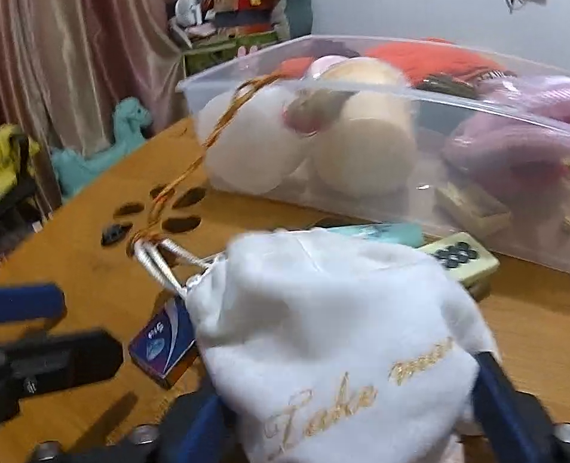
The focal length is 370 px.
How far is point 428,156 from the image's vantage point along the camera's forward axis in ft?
0.49

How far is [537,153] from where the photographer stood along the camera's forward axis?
0.12 m

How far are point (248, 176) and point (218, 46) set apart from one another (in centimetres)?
168.7

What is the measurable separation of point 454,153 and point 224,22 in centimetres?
186.8

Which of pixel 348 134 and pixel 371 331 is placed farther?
pixel 348 134

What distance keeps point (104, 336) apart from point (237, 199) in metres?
0.13

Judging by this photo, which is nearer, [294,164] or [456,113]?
[456,113]

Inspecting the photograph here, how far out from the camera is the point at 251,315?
9.7 cm

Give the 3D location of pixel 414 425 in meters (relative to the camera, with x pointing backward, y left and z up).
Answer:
(-0.075, -0.029, -0.046)

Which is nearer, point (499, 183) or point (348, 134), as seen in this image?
point (499, 183)

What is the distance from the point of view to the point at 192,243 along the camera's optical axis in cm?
20.0

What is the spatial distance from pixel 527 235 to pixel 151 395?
17.6 centimetres

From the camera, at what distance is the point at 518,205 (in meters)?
0.14

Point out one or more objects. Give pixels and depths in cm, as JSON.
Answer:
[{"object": "white drawstring pouch", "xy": [336, 348], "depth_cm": 8.6}, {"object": "pale green remote", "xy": [464, 258], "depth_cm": 13.7}]

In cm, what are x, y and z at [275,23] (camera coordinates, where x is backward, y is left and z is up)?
(-171.9, 9.5, 108.9)

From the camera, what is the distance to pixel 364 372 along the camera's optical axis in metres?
0.08

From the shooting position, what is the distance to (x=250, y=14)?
5.354 ft

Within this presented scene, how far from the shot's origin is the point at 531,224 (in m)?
0.14
